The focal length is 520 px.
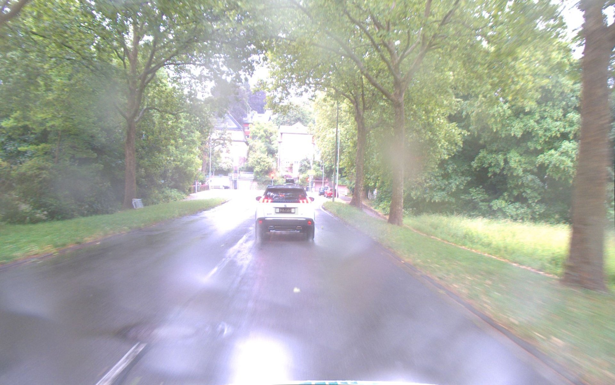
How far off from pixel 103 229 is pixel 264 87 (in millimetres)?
25941

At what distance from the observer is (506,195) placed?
42913 millimetres

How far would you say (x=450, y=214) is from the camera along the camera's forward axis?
153 feet

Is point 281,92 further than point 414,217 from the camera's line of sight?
No

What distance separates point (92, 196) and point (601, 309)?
34.8 metres

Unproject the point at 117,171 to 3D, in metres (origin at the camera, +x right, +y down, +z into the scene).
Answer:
(-14.29, -1.24, 37.86)

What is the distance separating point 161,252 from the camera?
1163 cm

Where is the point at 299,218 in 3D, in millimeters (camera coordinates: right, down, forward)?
(-382, 772, 14491)

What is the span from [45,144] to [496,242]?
27.6m

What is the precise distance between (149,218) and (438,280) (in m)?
14.1

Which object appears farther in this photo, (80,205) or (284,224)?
(80,205)

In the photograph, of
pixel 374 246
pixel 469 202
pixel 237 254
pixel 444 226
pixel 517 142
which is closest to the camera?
pixel 237 254

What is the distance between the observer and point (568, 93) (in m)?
41.9

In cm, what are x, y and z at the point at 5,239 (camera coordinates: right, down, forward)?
(-675, 105, 1136)

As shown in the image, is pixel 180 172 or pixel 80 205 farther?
pixel 180 172

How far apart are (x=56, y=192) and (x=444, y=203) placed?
3296 centimetres

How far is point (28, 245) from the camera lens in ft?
35.7

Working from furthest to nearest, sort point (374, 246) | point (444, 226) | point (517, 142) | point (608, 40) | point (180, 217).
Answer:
point (517, 142), point (444, 226), point (180, 217), point (374, 246), point (608, 40)

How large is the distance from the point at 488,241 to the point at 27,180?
2808 centimetres

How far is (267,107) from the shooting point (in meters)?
40.8

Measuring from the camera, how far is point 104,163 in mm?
36673

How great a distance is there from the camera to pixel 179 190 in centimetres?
5167

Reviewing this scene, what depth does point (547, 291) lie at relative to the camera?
278 inches
